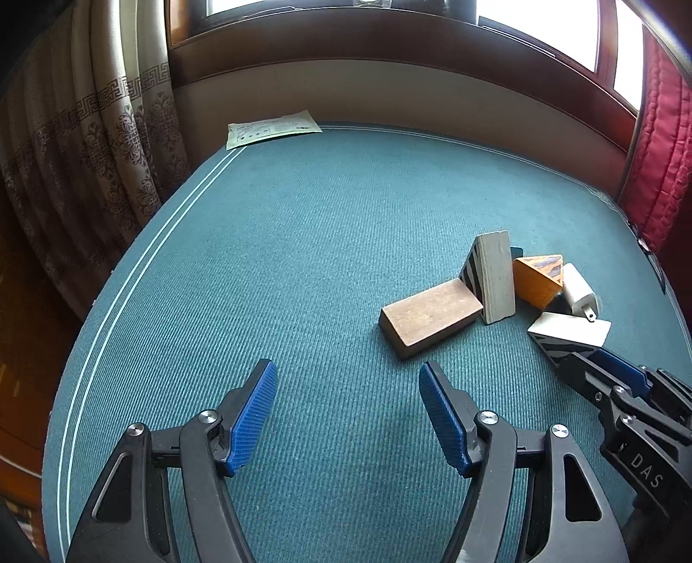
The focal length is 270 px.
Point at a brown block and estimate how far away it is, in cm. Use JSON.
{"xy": [426, 317], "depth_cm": 14.3}
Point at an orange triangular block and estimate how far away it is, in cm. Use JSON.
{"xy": [536, 274], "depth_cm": 14.7}
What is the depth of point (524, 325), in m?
0.16
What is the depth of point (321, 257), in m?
0.19
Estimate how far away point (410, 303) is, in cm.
14.9
